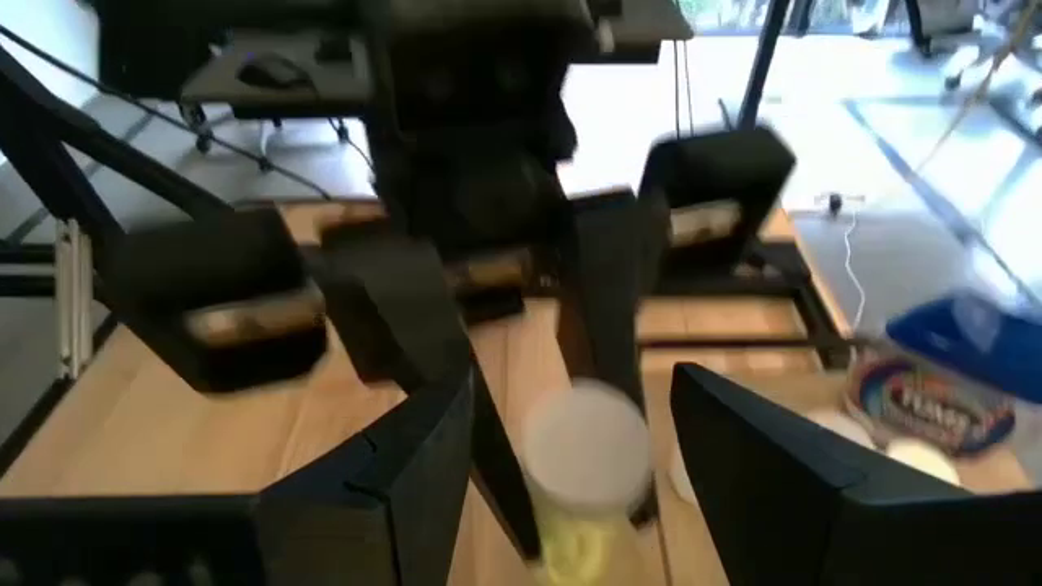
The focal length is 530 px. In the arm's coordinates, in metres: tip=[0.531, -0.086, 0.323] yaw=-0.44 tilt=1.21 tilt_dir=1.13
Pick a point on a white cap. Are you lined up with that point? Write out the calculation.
White cap: at (588, 438)
Spot straight below the gripper: (582, 383)
Gap right in the image ≈ 0.000 m
Gap up in the image ≈ -0.012 m
Image right, in the arm's axes = (cos(yaw), sin(yaw)) = (cos(-0.44), sin(-0.44)) = (0.905, -0.426)
Image up, in the arm's axes = (-sin(yaw), cos(yaw)) = (0.426, 0.905)
Move = gap right × image right + gap up × image up = 0.000 × (0.905, -0.426) + (-0.012) × (0.426, 0.905) = (-0.005, -0.011) m
Goal = tip + move = (0.531, -0.086) + (-0.005, -0.011) = (0.526, -0.097) m
Distance to move = √((-0.005)² + (-0.011)²) = 0.012 m
Lined up (within 0.02 m)? 0.012 < 0.02, so yes
